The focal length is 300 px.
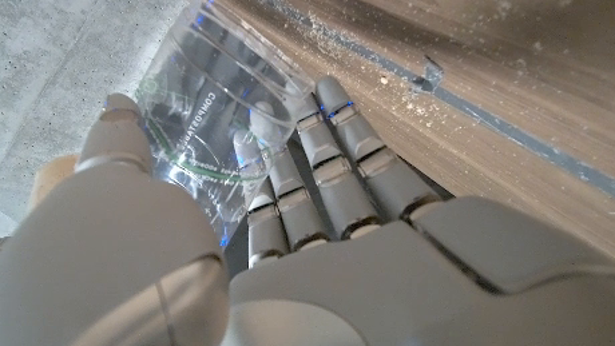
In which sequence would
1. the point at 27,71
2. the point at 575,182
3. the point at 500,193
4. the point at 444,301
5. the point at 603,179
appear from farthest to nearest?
the point at 27,71 → the point at 500,193 → the point at 575,182 → the point at 603,179 → the point at 444,301

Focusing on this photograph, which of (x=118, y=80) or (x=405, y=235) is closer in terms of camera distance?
(x=405, y=235)

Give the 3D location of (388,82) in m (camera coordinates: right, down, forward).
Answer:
(0.064, -0.070, 0.260)

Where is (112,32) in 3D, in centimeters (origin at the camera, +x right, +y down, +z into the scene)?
(-52.4, -34.8, 72.2)

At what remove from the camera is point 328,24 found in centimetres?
24.3

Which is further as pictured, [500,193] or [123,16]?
[123,16]

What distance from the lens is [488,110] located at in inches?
7.50

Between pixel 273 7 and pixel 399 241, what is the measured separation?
0.295 metres

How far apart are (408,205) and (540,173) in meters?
0.163

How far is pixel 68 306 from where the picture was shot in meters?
0.041

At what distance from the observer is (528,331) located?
2.10 inches

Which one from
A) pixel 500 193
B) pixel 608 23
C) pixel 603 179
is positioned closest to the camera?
pixel 608 23

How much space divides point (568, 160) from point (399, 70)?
104 mm

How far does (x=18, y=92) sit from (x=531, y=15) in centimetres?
97.4

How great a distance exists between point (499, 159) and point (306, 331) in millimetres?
231

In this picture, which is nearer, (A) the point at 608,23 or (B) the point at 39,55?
(A) the point at 608,23

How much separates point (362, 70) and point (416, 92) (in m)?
0.058

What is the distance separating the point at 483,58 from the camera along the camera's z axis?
15.4cm

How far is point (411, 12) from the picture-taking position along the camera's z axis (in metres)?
0.160

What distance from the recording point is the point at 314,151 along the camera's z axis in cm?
12.7

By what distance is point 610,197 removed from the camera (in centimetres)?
18.4

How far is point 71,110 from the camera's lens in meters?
0.752

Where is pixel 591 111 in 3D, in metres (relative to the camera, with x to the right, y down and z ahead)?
(0.111, -0.023, 0.139)
